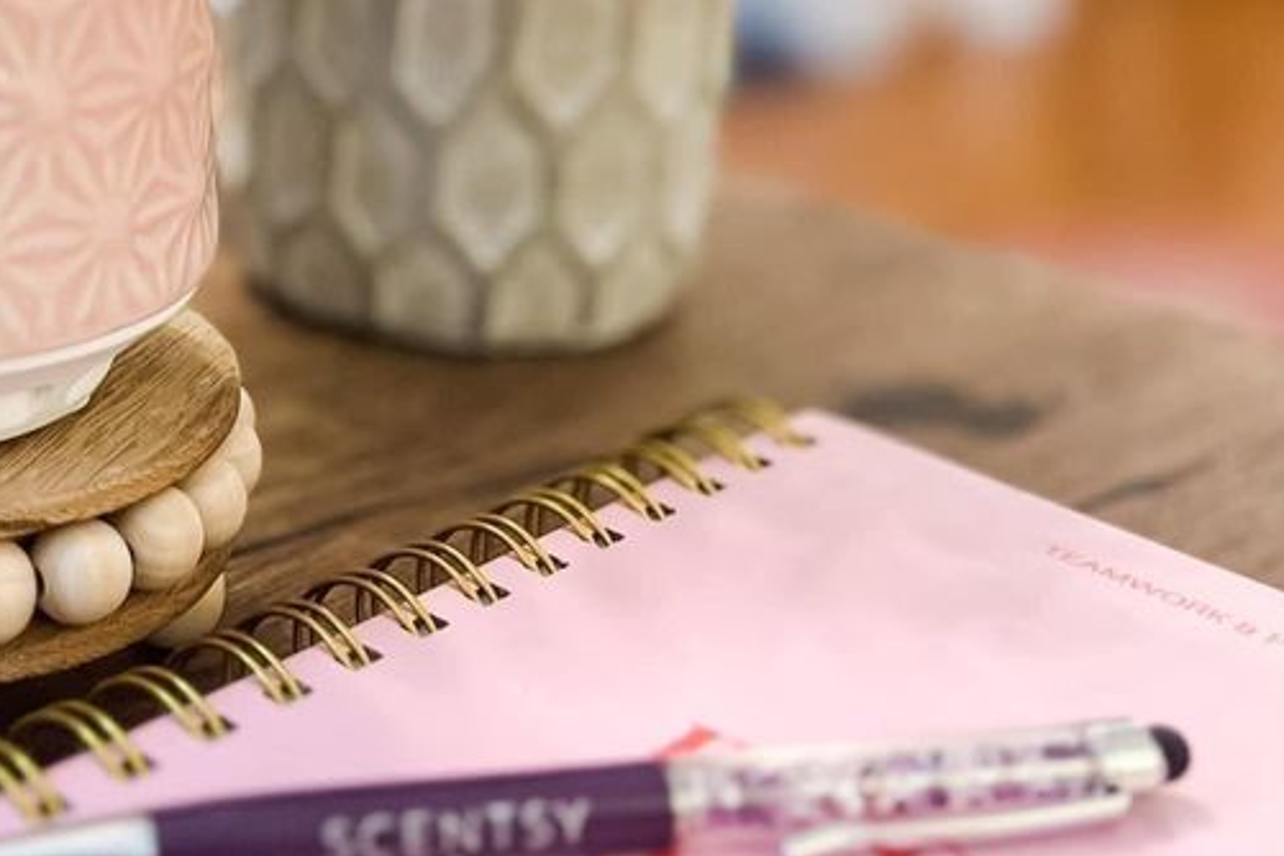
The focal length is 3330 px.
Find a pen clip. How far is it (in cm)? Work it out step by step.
Pixel: (949, 829)
Endpoints: (777, 849), (1128, 806)
Size in the image = sqrt((1128 - 777)^2 + (849 - 806)^2) = 354 px
Physical size ≈ 4.3 cm
Depth = focal length * physical size / size in the image = 3330 * 4.3 / 354 = 40.4 cm
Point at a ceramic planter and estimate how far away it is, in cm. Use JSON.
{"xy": [485, 98], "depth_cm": 59.3}
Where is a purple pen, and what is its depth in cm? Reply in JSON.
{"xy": [613, 811], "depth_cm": 39.3}
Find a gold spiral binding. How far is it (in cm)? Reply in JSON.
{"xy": [234, 654], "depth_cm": 44.1}
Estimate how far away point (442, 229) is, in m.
0.603
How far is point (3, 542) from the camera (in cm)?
42.9
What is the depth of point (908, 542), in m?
0.475
